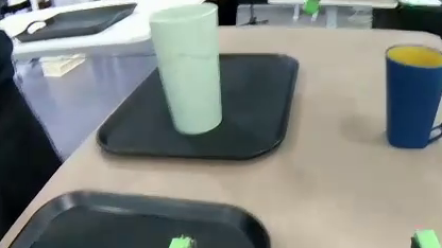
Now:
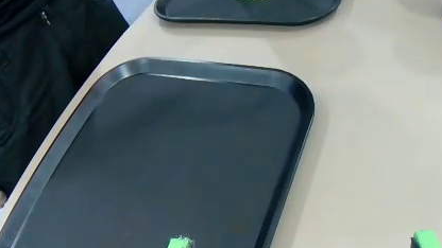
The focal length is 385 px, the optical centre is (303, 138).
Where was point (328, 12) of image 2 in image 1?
[274, 145]
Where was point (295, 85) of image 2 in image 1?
[248, 221]
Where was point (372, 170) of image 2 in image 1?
out of view
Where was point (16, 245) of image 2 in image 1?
out of view
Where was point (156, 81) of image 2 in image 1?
[100, 214]
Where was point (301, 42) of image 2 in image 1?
[248, 177]
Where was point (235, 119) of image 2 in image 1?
out of view
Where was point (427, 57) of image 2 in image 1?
[376, 184]
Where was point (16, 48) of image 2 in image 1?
out of view
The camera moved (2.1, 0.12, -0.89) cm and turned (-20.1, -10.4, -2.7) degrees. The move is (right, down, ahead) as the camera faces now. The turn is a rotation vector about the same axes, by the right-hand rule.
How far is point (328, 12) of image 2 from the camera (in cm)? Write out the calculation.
In image 1: (274, 145)
Lens distortion: too large to triangulate
Estimated depth ~ 45.1 cm
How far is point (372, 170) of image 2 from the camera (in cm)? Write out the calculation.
In image 1: out of view, so can't triangulate
Estimated depth ~ 32.1 cm
